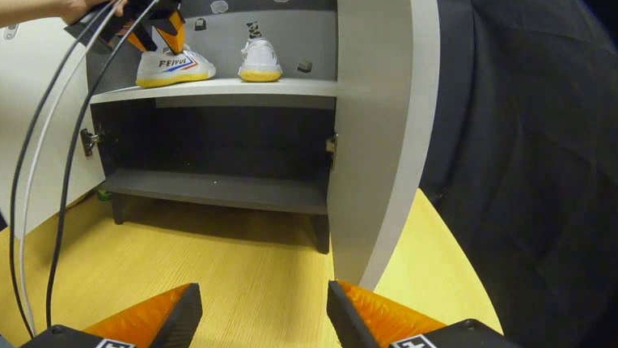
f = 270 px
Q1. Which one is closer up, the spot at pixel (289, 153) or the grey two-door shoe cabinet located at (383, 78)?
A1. the grey two-door shoe cabinet located at (383, 78)

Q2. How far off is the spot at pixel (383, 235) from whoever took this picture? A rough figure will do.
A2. 14 centimetres

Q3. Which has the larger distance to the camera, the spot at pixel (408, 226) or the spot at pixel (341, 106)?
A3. the spot at pixel (408, 226)

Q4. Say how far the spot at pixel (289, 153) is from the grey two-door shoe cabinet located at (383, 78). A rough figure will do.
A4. 49 centimetres

